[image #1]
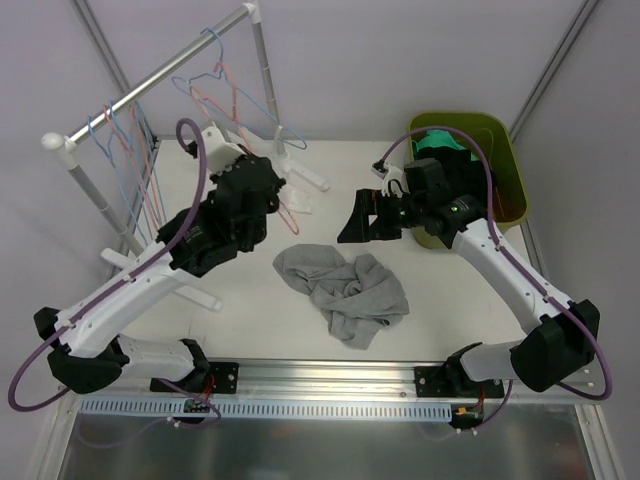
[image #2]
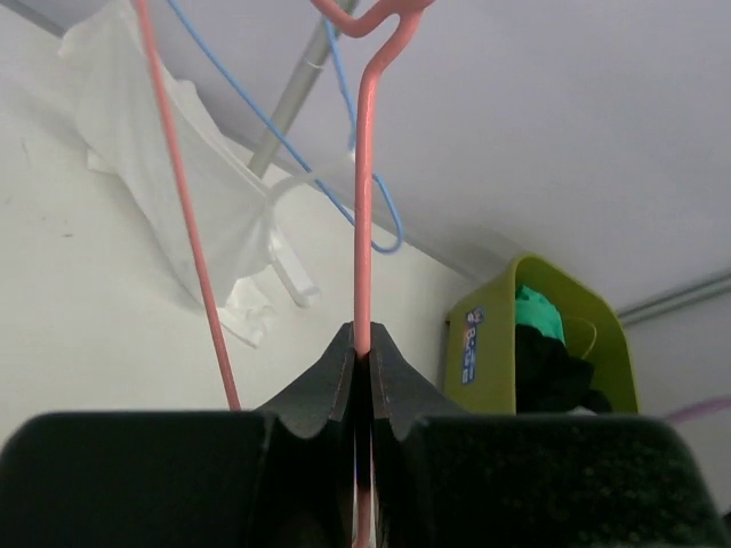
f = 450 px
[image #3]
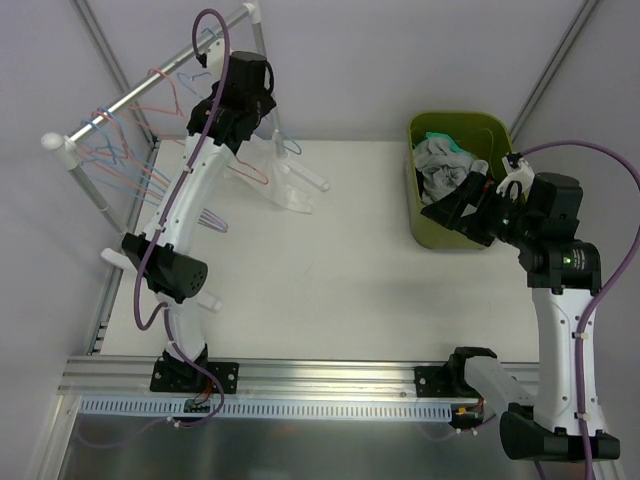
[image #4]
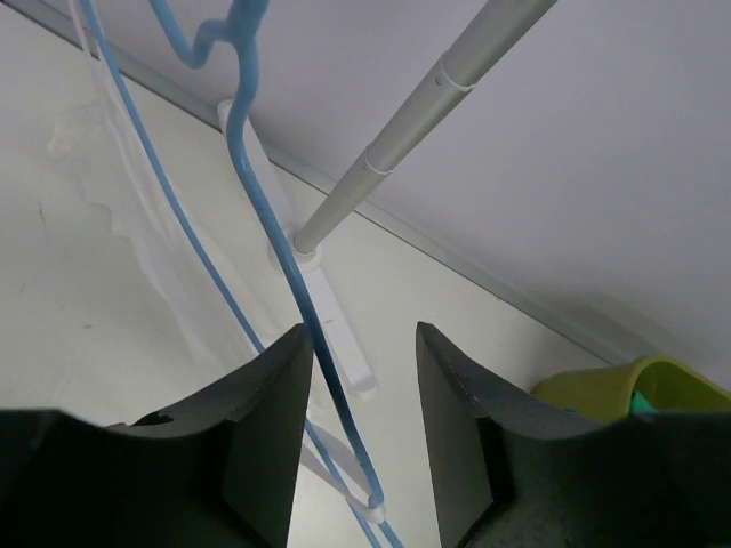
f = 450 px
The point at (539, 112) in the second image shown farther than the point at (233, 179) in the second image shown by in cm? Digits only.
22.1
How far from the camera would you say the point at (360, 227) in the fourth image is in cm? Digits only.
57.8
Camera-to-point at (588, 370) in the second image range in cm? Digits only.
60.3
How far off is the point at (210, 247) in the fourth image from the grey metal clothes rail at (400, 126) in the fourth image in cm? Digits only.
31.2
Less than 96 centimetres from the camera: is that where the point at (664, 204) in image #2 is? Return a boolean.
True
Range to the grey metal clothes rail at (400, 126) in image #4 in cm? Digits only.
25.0
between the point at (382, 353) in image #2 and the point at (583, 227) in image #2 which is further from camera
point at (583, 227) in image #2
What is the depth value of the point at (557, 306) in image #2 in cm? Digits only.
77.4
